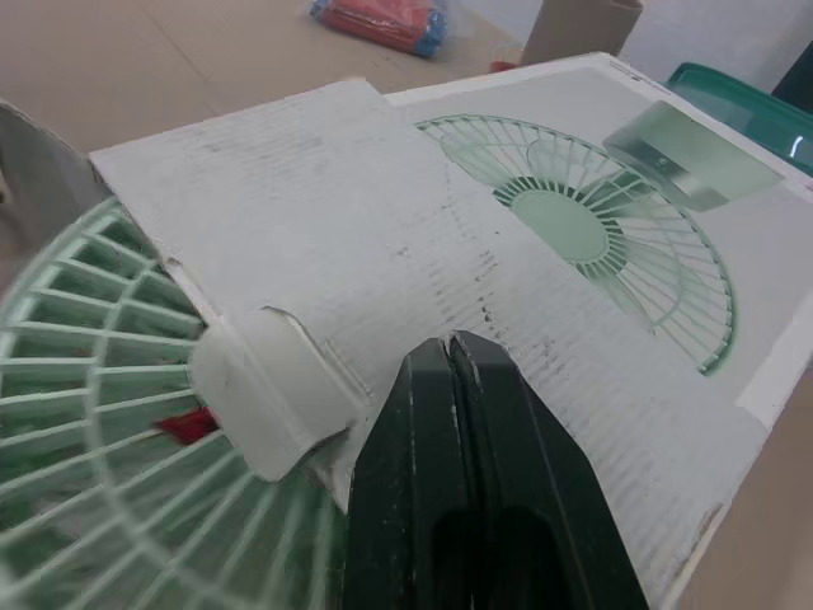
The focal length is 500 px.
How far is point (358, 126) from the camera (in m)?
0.147
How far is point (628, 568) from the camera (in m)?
0.056
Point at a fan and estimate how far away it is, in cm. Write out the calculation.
Pixel: (605, 219)
Edge pixels: (489, 116), (733, 329)
Size in pixels = √((733 - 489)² + (329 - 116)²) = 324 px
Real size ≈ 10.2 cm
Depth = focal length · real size / size in pixels = 500 · 10.2 / 324 = 15.7 cm
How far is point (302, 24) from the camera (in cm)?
39.9
